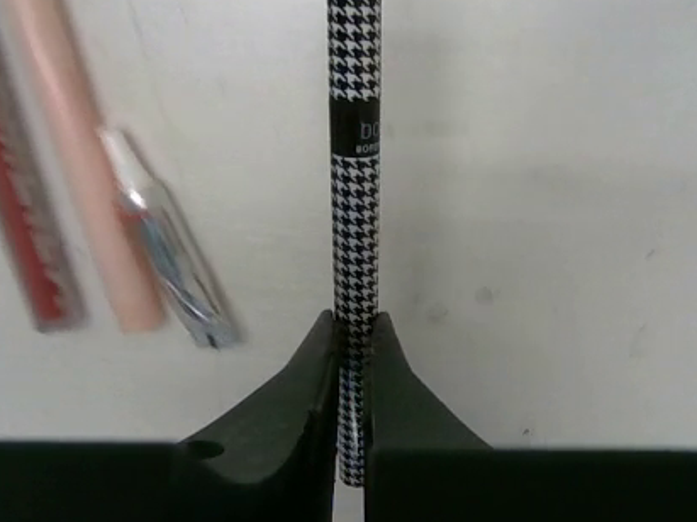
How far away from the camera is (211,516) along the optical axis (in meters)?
0.04

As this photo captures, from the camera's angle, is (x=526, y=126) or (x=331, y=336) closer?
(x=331, y=336)

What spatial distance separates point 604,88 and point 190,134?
0.12 meters

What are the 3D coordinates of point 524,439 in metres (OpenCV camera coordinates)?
(0.057, 0.058, 0.211)

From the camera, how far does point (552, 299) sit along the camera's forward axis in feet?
0.65

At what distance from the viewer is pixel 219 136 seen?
0.615 ft

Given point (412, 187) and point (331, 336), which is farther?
point (412, 187)

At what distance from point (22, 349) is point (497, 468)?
0.21 m

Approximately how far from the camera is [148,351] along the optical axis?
0.21 m

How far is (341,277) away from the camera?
0.434 ft

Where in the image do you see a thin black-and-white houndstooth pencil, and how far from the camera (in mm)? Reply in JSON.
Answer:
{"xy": [353, 94], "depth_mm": 114}

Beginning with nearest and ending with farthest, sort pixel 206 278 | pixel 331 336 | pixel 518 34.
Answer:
pixel 331 336 → pixel 518 34 → pixel 206 278

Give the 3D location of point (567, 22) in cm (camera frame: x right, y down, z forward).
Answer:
(5.8, -6.3, 17.2)

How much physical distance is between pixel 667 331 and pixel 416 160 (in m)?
0.09

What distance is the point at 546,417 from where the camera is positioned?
20.9 centimetres

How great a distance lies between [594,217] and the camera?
18.8 centimetres

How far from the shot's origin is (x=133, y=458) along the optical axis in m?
0.04

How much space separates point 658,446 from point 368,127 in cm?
15.8
